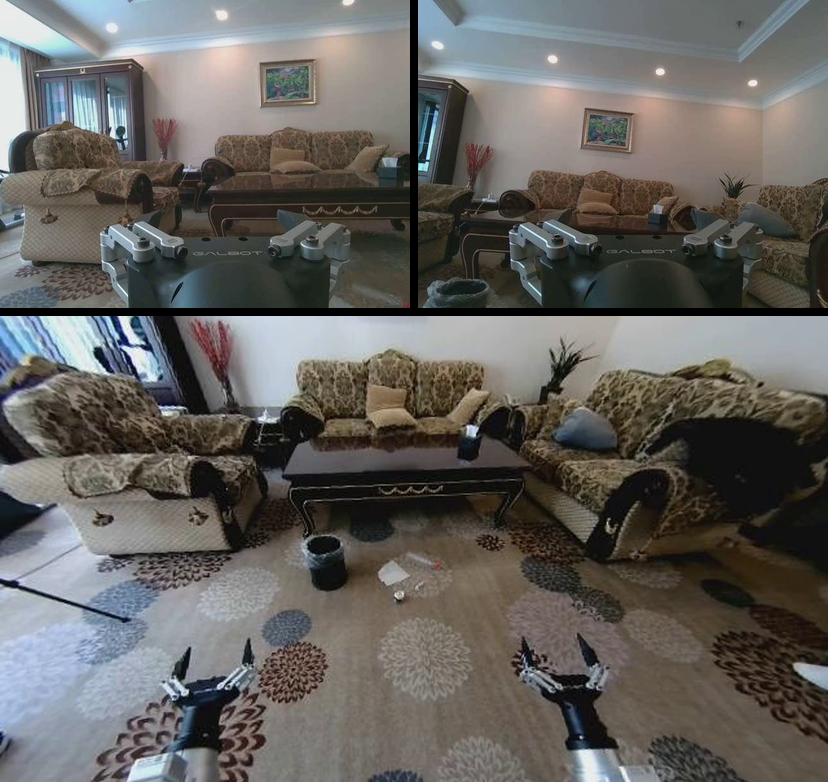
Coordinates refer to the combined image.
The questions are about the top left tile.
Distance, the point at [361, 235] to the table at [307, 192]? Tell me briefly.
Estimated: 3.2 ft.

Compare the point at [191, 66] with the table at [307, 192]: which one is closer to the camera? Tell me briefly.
The table at [307, 192] is closest.

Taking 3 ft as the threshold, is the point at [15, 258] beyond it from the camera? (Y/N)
Y

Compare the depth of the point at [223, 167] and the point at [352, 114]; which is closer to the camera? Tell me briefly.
The point at [223, 167] sits closer.

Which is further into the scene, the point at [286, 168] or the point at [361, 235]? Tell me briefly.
The point at [286, 168], I'd say.

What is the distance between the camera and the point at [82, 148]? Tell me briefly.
Around 6.7 ft.

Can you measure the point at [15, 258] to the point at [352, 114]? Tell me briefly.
It comes to 13.9 ft.

